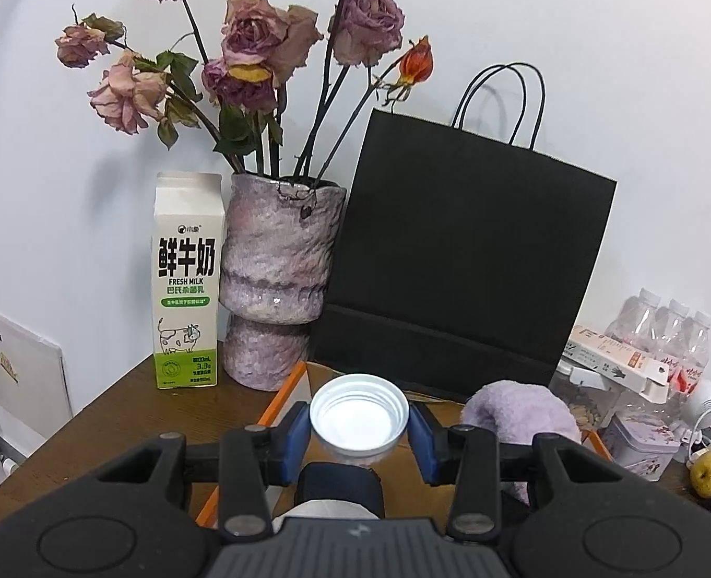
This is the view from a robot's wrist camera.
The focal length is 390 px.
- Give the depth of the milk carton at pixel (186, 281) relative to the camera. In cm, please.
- approx. 36 cm
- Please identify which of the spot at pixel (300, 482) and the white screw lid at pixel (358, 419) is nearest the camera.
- the white screw lid at pixel (358, 419)
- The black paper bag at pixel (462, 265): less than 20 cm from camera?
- nope
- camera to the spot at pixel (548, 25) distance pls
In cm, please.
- approx. 37 cm
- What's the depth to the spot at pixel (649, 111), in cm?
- approx. 37 cm
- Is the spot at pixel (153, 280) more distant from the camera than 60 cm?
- nope
